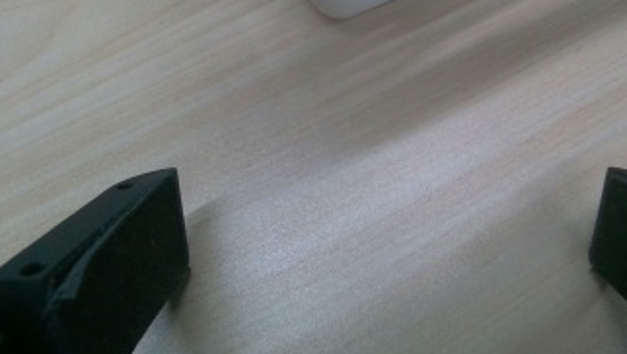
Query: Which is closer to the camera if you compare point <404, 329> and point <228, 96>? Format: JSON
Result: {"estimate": "point <404, 329>"}
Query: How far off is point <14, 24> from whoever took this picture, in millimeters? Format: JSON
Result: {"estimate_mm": 129}
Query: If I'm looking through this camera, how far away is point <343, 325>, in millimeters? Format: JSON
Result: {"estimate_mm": 92}
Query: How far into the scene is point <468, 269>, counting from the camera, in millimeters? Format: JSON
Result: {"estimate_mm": 94}
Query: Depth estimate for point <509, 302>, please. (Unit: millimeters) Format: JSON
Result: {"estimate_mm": 91}
